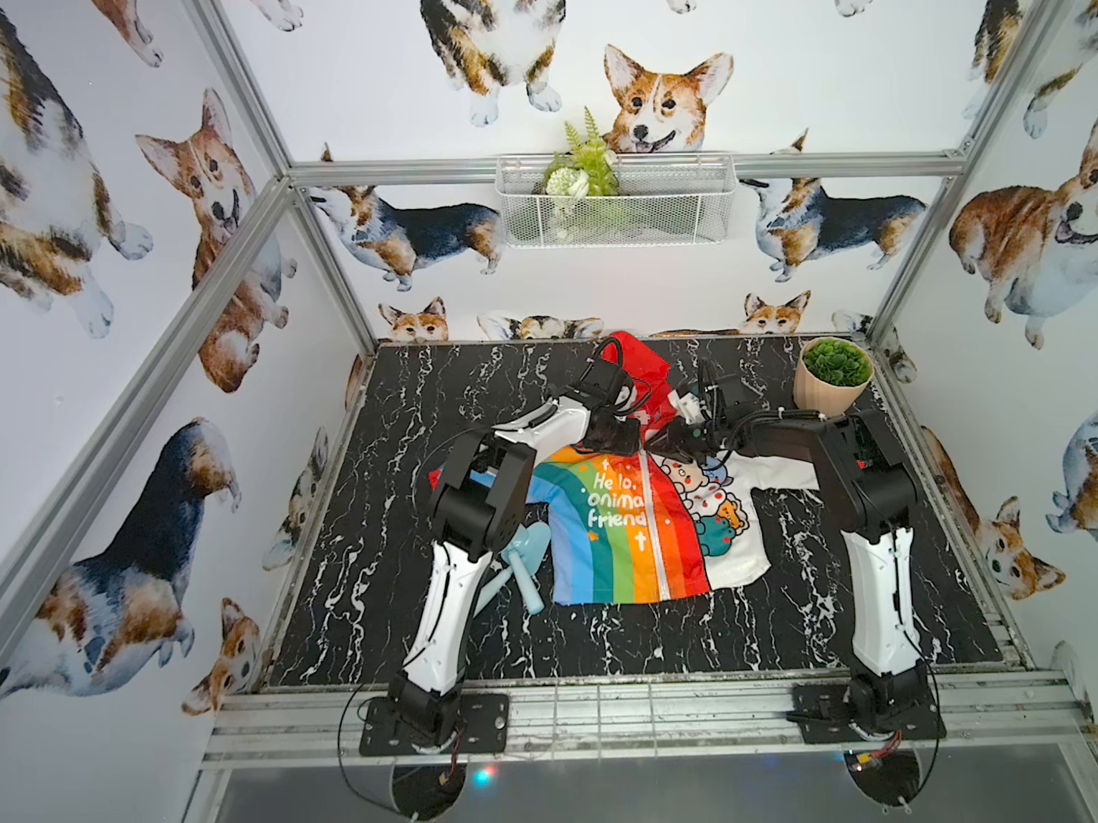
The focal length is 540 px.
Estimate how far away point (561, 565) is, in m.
0.89
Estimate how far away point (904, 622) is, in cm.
63.5
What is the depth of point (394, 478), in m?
1.01
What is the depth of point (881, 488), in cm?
59.8
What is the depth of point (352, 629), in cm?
84.1
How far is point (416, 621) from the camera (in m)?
0.85
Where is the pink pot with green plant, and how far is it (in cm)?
(832, 374), 102.8 cm
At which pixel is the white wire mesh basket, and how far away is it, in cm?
(695, 205), 87.3 cm
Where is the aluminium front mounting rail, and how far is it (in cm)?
(694, 725), 75.2 cm
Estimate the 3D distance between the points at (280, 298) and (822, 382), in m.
0.98
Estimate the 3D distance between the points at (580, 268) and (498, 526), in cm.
69.3
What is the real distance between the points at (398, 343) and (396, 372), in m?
0.10
